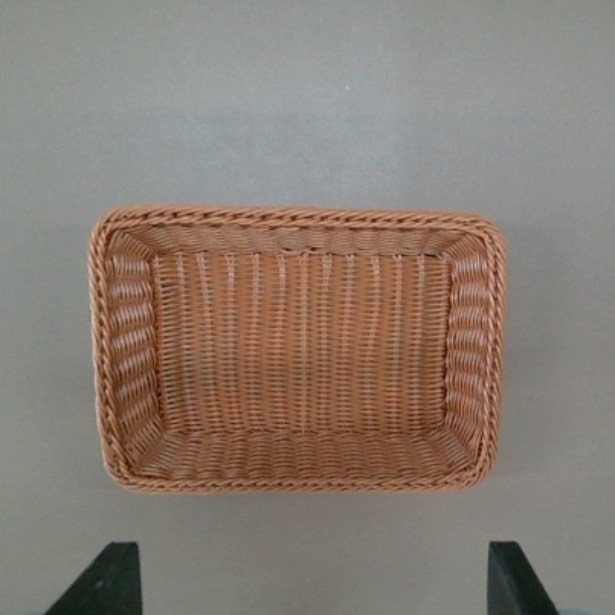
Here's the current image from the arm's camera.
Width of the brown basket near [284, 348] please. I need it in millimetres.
Probably around 240 mm.
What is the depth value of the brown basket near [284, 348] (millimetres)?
554 mm from the camera.
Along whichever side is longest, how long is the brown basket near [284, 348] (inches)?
That's around 13.4 in.
